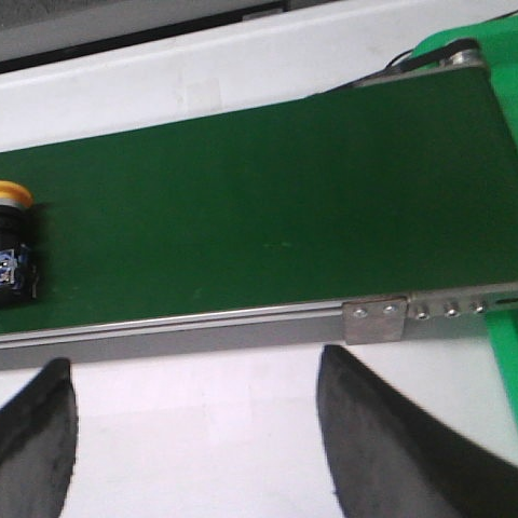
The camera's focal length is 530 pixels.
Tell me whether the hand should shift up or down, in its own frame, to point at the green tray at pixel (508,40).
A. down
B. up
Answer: B. up
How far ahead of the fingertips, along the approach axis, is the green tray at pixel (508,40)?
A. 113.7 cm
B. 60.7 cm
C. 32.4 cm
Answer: C. 32.4 cm
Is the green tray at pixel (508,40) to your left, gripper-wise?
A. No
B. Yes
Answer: A. No
